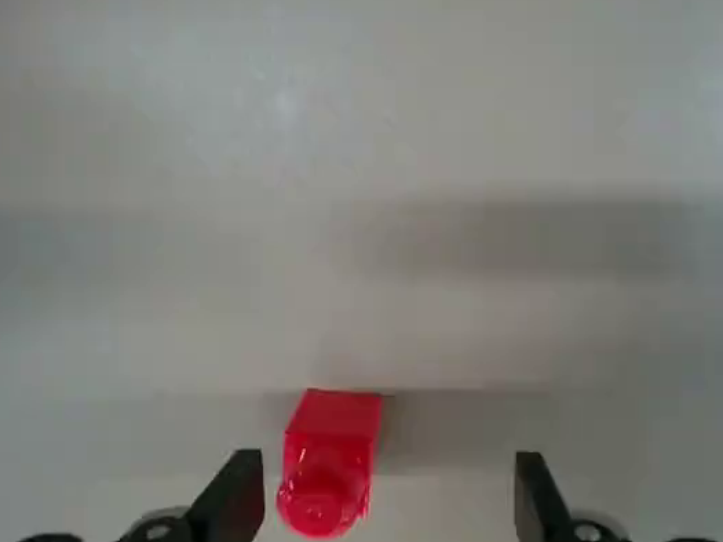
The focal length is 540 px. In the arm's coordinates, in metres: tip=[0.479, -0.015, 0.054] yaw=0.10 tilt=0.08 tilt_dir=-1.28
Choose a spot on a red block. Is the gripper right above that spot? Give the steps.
Red block: at (329, 480)
Where the gripper would land: (399, 391)
Error right in the picture: about -0.020 m
Error up in the picture: about -0.010 m
Picture right, in the arm's axes = (cos(yaw), sin(yaw)) = (cos(0.10), sin(0.10)) = (0.995, 0.100)
Picture up, in the arm's axes = (-sin(yaw), cos(yaw)) = (-0.100, 0.995)
Move = error right * picture right + error up * picture up = -0.020 * (0.995, 0.100) + (-0.010) * (-0.100, 0.995) = (-0.019, -0.012) m
Goal = tip + move = (0.479, -0.015) + (-0.019, -0.012) = (0.460, -0.027) m
Length of the move = sqrt((-0.019)^2 + (-0.012)^2) = 0.022 m
Lined up (within 0.02 m)? 0.022 >= 0.02, so no
